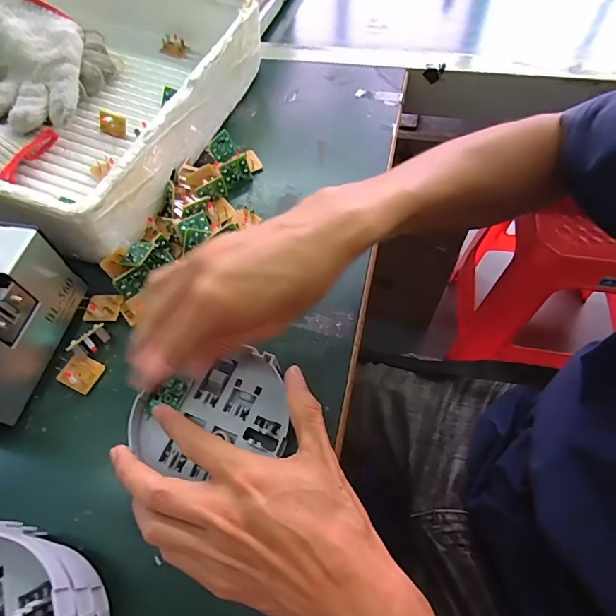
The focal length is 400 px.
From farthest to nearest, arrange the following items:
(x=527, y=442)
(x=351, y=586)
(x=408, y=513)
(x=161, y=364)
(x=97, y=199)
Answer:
1. (x=408, y=513)
2. (x=527, y=442)
3. (x=97, y=199)
4. (x=161, y=364)
5. (x=351, y=586)

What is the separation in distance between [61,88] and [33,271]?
8.58 inches

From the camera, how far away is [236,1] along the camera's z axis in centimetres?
43.3

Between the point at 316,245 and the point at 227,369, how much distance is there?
117 mm

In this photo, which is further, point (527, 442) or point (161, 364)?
point (527, 442)

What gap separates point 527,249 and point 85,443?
0.767 metres

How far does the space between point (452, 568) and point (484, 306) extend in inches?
25.94

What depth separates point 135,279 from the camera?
0.336 m

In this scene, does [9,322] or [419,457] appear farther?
[419,457]

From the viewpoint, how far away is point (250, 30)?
0.434m

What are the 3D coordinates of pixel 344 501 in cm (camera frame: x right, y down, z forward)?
(2.0, 10.8, 22.4)

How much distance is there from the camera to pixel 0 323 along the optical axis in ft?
0.871

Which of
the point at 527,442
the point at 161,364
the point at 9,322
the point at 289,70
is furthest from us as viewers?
the point at 289,70

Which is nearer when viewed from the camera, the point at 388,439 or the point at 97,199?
the point at 97,199

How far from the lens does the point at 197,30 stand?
0.471m

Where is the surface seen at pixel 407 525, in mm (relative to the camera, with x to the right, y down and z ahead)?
(108, 238, 440)

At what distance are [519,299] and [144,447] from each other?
0.797m

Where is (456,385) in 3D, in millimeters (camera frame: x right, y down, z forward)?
(182, 95, 493)

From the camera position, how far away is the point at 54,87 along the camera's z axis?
393mm

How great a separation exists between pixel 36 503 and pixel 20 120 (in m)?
0.327

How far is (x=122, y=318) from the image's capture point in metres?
0.334

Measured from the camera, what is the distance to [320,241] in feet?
0.774

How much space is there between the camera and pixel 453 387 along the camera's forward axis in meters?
0.494
